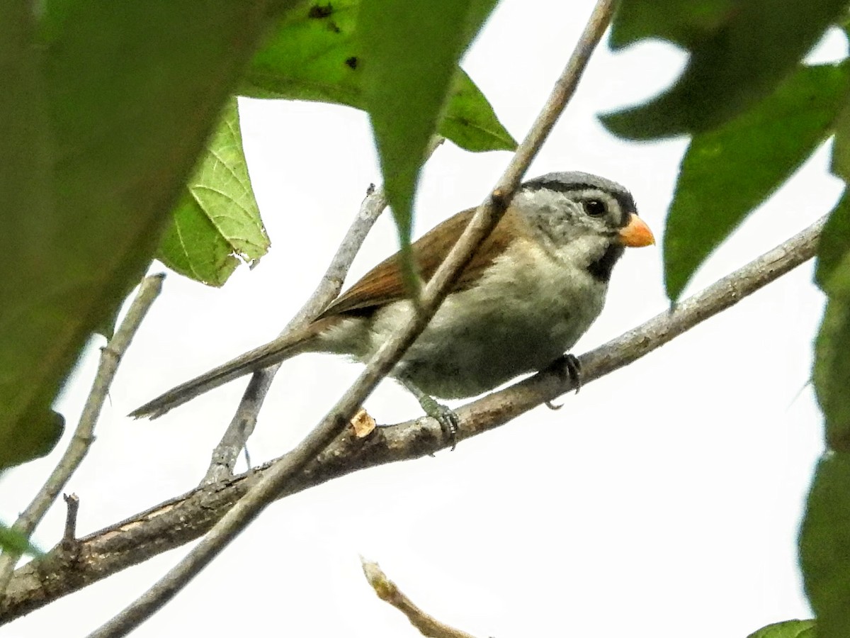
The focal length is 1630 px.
1. I'd like the distance from the camera to the bird.
About 45.1 centimeters
2. I'd like the distance from the camera to the spot at [419, 23].
About 19.2 centimeters
3. I'd like the distance from the camera to the spot at [31, 346].
About 18.6 centimeters
4. I'd like the distance from the camera to the spot at [844, 433].
About 20.7 centimeters
5. I'd like the distance from the camera to the spot at [124, 164].
About 18.5 centimeters
